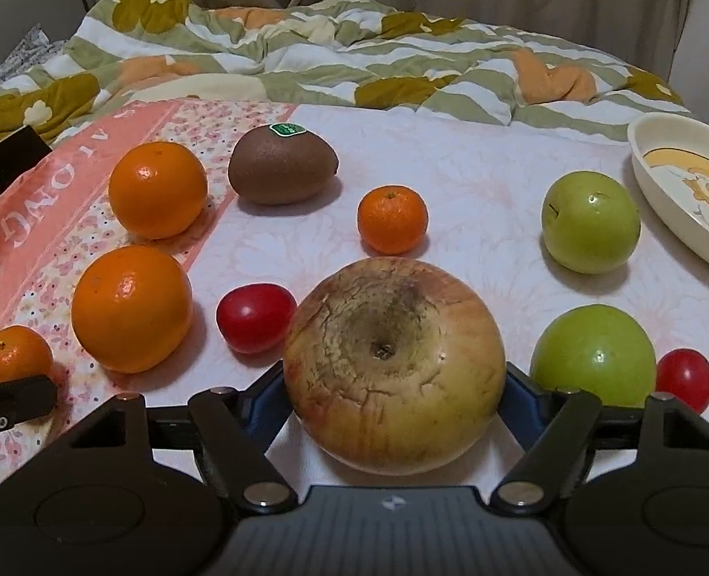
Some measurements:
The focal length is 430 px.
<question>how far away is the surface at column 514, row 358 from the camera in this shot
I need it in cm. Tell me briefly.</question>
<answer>18.0 centimetres, roughly.</answer>
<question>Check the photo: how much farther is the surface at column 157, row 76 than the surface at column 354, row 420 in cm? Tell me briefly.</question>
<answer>About 65.6 centimetres further away.</answer>
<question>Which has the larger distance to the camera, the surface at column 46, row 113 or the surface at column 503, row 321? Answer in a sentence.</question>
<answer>The surface at column 46, row 113 is the more distant one.</answer>
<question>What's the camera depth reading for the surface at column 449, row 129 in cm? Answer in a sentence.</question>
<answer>I'd say 30.4 centimetres.</answer>
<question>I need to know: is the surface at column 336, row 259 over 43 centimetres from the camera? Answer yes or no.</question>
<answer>no</answer>
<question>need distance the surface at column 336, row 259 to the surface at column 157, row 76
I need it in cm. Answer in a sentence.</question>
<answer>I'd say 81.0 centimetres.</answer>
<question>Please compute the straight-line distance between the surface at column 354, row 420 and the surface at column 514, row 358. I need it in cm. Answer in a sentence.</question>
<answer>It's about 9.6 centimetres.</answer>
